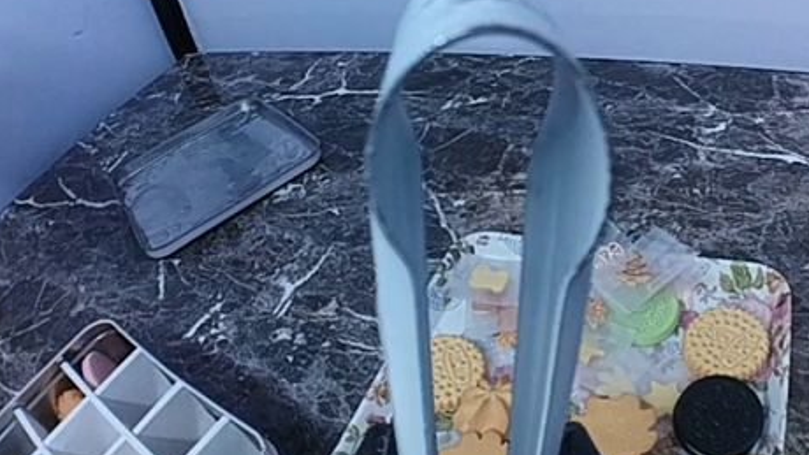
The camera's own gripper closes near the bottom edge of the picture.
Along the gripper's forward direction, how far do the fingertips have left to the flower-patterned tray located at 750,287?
189 mm.

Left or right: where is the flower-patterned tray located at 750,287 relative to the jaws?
right

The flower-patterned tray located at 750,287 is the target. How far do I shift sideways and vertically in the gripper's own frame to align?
Right: 158 mm, down: 124 mm.

